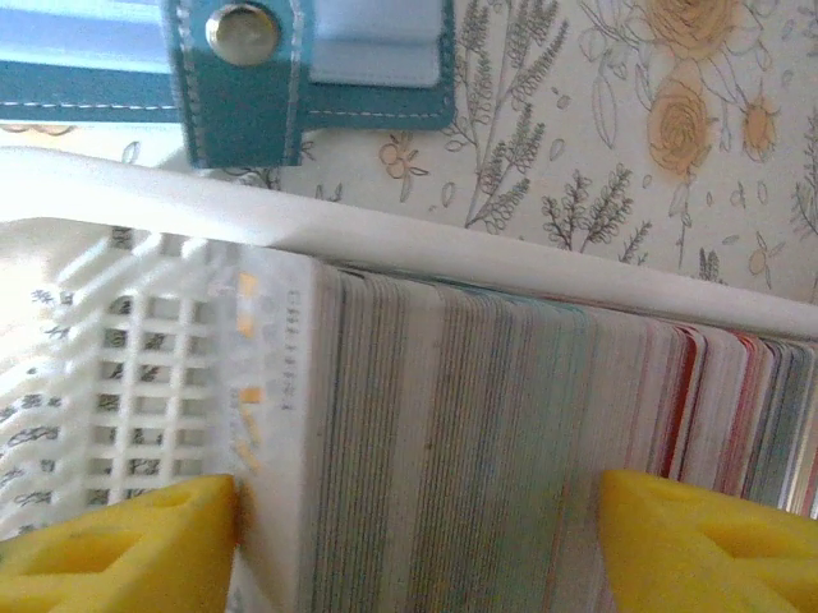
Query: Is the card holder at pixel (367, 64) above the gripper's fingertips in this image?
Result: yes
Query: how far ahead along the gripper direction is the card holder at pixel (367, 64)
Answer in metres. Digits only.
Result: 0.053
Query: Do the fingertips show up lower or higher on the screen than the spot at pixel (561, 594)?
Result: higher
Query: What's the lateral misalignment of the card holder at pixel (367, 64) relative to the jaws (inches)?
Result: left 0.4
